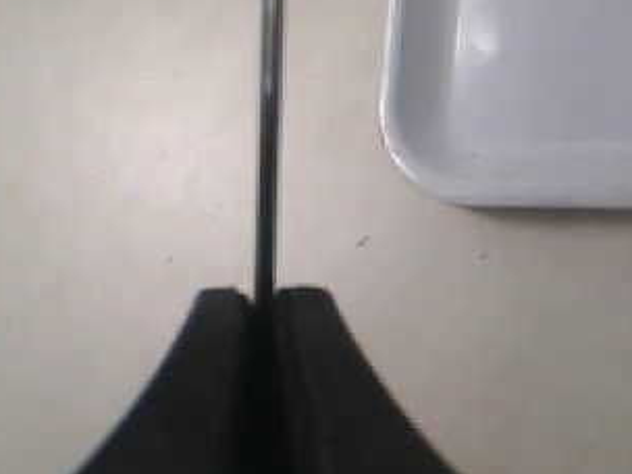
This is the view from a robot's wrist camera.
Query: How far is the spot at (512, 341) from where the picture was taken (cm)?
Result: The spot at (512, 341) is at a depth of 28 centimeters.
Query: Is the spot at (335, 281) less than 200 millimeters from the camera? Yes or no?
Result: No
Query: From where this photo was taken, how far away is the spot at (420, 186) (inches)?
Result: In this image, the depth of the spot at (420, 186) is roughly 12 inches.
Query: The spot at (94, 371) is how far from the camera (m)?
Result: Looking through the camera, the spot at (94, 371) is about 0.37 meters away.
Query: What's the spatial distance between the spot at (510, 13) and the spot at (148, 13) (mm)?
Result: The segment joining the spot at (510, 13) and the spot at (148, 13) has a length of 152 millimeters.
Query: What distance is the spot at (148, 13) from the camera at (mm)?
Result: The range from the camera to the spot at (148, 13) is 386 millimeters.
